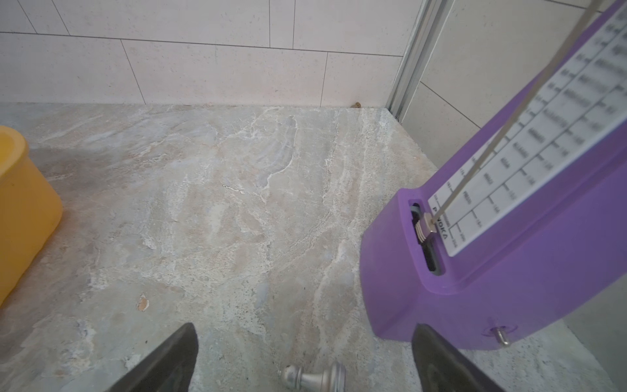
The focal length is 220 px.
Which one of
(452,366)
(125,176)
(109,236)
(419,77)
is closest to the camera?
(452,366)

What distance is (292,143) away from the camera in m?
0.316

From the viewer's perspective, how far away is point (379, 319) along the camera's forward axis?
16.2cm

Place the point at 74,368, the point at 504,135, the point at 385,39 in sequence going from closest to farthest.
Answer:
the point at 504,135 < the point at 74,368 < the point at 385,39

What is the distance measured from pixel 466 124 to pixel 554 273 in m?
0.289

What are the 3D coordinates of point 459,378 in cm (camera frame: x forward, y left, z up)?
(6.6, -4.7, -4.8)

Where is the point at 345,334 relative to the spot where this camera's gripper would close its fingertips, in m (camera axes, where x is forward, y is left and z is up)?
(0.070, -0.030, -0.039)

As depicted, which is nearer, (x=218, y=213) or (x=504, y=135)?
(x=504, y=135)

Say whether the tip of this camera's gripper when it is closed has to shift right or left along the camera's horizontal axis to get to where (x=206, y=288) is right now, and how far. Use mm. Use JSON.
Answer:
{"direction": "left", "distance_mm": 80}

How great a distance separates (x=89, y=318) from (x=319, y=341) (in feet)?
0.540

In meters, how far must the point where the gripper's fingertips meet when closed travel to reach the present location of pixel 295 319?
0.080

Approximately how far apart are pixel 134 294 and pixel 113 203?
104 millimetres

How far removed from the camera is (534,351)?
172 millimetres

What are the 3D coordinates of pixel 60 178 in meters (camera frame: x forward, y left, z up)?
(0.235, 0.261, 0.029)

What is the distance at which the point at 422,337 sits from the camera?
0.086 metres

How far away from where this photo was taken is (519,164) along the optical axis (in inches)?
3.95

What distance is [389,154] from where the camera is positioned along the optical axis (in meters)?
0.324

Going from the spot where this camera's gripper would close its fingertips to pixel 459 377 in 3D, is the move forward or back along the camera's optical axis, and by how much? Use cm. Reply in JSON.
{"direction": "back", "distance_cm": 2.9}

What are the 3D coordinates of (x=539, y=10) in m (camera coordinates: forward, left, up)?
(0.241, -0.257, 0.200)

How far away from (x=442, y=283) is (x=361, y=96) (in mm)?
396

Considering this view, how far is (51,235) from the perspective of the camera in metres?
0.191

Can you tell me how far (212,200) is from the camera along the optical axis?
0.235m

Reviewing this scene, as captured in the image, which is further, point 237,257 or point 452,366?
point 237,257

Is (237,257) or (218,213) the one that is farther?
(218,213)

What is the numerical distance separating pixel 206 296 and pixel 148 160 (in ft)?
0.612

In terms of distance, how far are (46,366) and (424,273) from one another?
0.240 metres

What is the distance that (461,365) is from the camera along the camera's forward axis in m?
0.068
